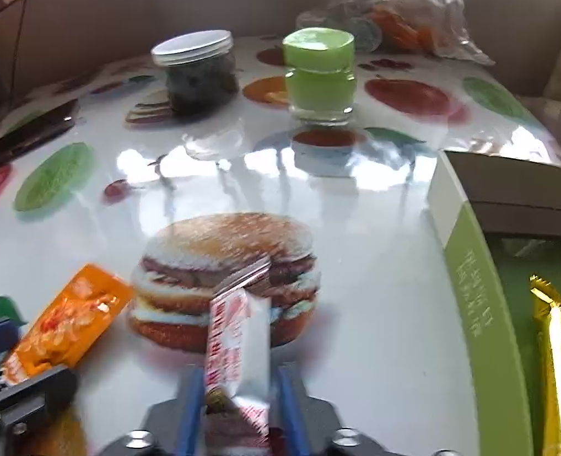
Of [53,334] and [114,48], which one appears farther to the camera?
[114,48]

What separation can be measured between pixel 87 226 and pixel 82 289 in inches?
2.53

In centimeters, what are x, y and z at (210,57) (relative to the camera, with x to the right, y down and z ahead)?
(-5.4, -14.6, 25.6)

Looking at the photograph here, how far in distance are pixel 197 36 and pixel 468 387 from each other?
0.328 m

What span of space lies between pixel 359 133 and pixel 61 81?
1.690 feet

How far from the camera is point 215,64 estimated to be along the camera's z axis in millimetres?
264

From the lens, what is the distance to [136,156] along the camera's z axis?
242 mm

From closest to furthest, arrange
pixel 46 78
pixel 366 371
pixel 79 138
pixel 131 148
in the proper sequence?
pixel 366 371, pixel 131 148, pixel 79 138, pixel 46 78

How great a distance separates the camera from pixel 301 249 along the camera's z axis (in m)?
0.168

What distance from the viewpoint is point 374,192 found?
19.4 centimetres

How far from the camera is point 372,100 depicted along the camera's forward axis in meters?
0.278

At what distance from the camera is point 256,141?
238 mm

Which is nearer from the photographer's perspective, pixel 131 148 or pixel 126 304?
pixel 126 304

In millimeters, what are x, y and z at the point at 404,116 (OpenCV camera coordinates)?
(103, -95, 258)

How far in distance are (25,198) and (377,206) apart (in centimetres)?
27.1

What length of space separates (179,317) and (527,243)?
0.194m

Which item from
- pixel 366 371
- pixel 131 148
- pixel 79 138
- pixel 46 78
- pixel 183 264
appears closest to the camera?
pixel 366 371

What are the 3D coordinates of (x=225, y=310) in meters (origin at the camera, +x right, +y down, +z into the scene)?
(-0.021, 0.031, 0.123)

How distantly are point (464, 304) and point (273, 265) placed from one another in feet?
0.301

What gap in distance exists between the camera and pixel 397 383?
11.9cm

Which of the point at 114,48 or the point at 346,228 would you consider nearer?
the point at 346,228

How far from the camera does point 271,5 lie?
0.440m

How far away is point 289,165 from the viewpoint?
0.216m
